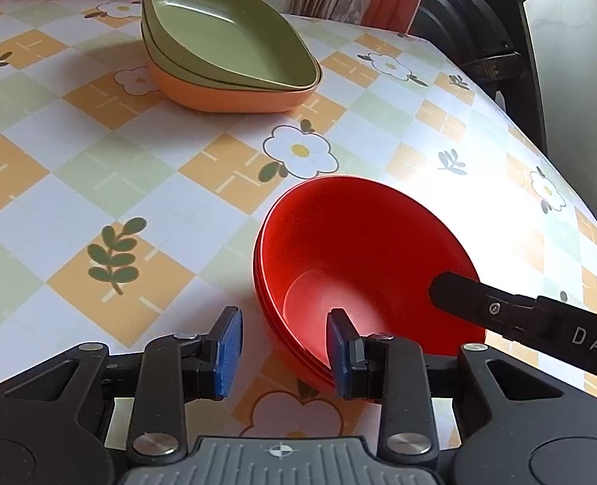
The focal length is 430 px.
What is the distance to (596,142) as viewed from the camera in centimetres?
82.8

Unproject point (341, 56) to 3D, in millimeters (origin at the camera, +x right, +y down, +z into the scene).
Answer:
(50, -205, 445)

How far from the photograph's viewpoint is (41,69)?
0.918ft

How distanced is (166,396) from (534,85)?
2.672 ft

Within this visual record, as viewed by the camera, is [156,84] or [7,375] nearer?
[7,375]

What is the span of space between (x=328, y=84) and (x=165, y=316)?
28.3 cm

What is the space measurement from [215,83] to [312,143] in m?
0.093

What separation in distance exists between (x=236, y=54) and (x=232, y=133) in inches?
3.63

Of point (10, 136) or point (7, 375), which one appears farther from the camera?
point (10, 136)

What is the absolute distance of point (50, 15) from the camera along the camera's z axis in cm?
33.1

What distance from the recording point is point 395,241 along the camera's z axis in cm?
22.4

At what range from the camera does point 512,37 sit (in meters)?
0.674

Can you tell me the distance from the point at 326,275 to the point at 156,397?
6.31 inches

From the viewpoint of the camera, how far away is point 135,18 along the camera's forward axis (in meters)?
0.371

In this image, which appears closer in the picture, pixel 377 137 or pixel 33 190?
pixel 33 190

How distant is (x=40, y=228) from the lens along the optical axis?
206mm

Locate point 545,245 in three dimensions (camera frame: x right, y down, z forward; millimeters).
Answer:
(234, 6, 360)

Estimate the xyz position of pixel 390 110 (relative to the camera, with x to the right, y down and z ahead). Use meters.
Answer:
(0.092, -0.129, 0.405)

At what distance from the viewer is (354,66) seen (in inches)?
17.37

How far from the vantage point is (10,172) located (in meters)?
0.217

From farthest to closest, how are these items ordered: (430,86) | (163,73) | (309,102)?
(430,86)
(309,102)
(163,73)

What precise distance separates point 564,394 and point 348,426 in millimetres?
150

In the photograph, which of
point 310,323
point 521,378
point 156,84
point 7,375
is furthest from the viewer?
point 156,84
